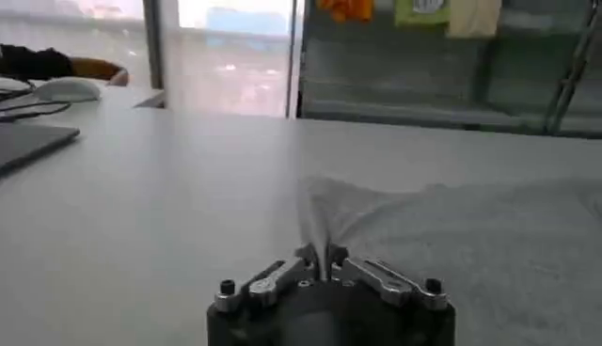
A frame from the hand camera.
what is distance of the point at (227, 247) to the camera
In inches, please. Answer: 9.0
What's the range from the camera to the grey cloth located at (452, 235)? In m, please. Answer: 0.266
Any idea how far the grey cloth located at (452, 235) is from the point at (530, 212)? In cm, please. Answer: 12.5
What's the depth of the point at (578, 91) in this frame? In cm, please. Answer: 161.3
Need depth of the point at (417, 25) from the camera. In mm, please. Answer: 1065
